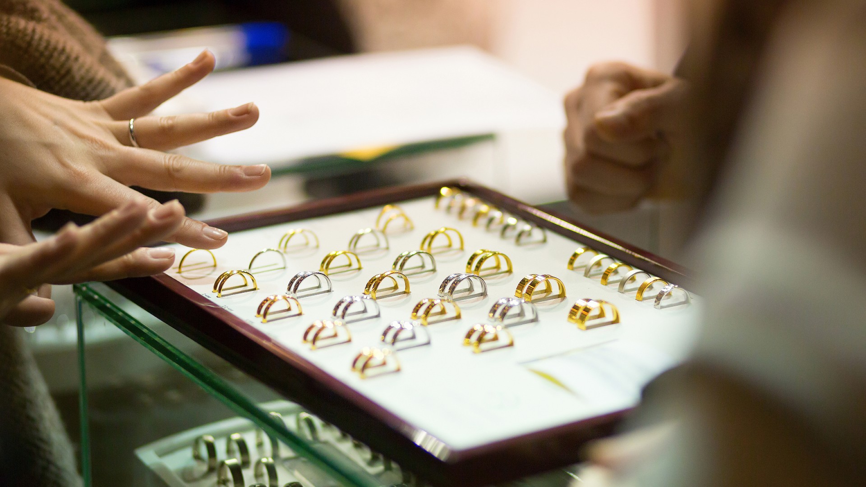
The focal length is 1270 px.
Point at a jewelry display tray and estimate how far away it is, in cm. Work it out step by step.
Location: (442, 374)
Edges: (108, 283), (684, 357)
Size in pixels = √((684 - 108)² + (357 - 283)²) = 581 px
Real size ≈ 25.1 cm
Depth = focal length × real size / size in pixels = 1270 × 25.1 / 581 = 54.9 cm
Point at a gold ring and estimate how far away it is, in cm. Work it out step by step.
Location: (592, 314)
Edges: (568, 314), (618, 314)
Size in pixels = 618 - 568 = 50 px
Real size ≈ 2.3 cm
Depth = focal length × real size / size in pixels = 1270 × 2.3 / 50 = 58.4 cm
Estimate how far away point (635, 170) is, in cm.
79.4
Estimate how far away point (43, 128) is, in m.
0.65
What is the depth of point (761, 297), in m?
0.43
